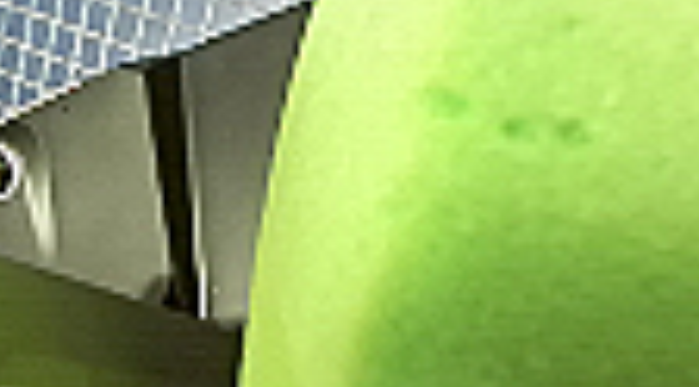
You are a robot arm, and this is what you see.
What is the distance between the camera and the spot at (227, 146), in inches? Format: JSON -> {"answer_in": 18.1}
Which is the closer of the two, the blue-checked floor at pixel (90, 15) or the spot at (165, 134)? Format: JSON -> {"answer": "spot at (165, 134)"}
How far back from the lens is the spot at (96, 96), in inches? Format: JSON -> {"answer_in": 18.4}
